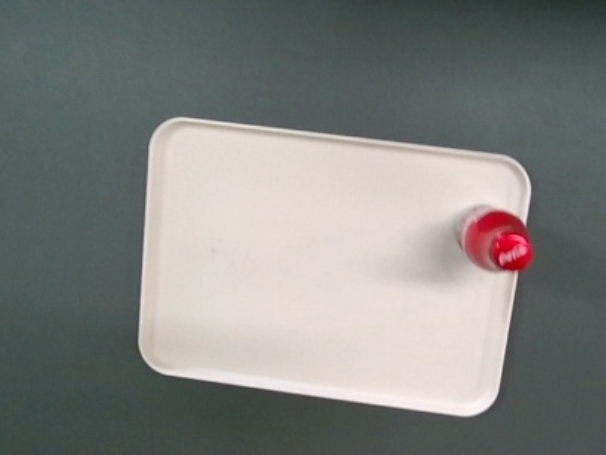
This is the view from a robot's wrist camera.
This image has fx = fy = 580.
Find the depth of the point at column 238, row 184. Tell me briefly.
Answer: The camera is 59.8 centimetres from the point at column 238, row 184.
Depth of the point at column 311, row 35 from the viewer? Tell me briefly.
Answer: The depth is 57.6 centimetres.
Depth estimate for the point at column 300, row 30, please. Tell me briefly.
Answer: 57.8 centimetres, roughly.
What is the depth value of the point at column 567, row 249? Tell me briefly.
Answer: It's roughly 55.2 centimetres from the lens.
